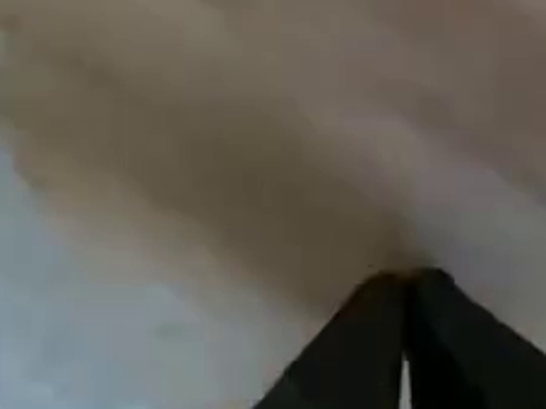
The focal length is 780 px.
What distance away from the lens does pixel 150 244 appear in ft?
0.35

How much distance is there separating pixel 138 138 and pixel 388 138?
0.03 metres

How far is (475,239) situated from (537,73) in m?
0.02

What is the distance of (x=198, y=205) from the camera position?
0.10m

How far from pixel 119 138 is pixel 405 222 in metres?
0.04

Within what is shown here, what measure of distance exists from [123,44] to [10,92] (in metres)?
0.02

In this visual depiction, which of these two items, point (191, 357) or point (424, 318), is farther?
point (191, 357)

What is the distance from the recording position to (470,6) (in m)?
0.10

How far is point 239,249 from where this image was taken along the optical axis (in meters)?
0.11

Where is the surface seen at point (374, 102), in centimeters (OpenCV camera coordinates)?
(1.3, -1.3, 9.9)

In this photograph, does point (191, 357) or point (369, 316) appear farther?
point (191, 357)

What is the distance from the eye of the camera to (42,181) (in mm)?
104

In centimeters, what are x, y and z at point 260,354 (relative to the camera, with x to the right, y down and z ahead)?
(-0.1, 2.1, 11.1)

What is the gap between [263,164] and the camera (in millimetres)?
102

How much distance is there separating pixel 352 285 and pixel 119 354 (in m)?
0.03

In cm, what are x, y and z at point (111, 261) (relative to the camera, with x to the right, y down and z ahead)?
(-2.1, 0.7, 10.7)

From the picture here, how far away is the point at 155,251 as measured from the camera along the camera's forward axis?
0.350ft

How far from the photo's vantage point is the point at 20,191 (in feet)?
0.34

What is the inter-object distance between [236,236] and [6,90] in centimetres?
3.5

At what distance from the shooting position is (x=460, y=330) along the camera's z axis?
8.4 cm
